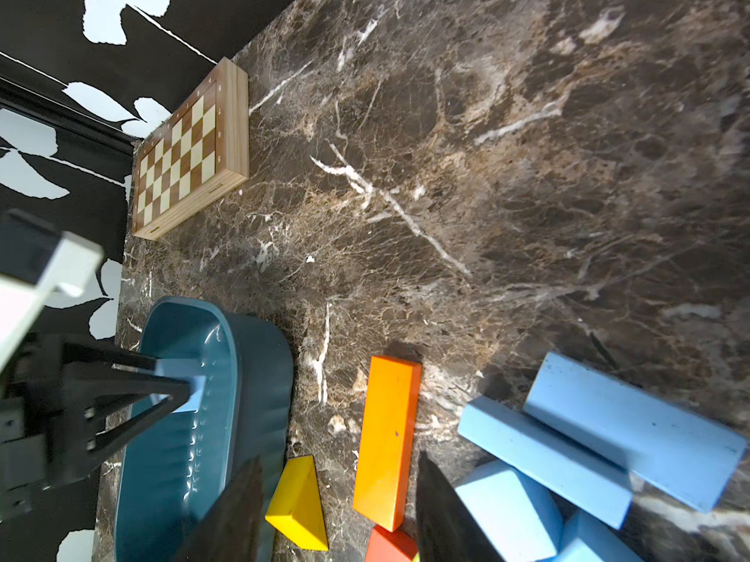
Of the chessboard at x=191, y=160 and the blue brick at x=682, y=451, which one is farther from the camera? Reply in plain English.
Measured from the camera, the farther of the blue brick at x=682, y=451 and the chessboard at x=191, y=160 is the chessboard.
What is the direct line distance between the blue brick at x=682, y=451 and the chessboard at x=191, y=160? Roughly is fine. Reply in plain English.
Measured point to point, the blue brick at x=682, y=451 and the chessboard at x=191, y=160 are 424mm apart.
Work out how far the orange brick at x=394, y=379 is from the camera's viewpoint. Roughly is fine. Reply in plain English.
The orange brick at x=394, y=379 is at a depth of 188mm.
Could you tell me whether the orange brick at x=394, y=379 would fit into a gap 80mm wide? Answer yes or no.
yes
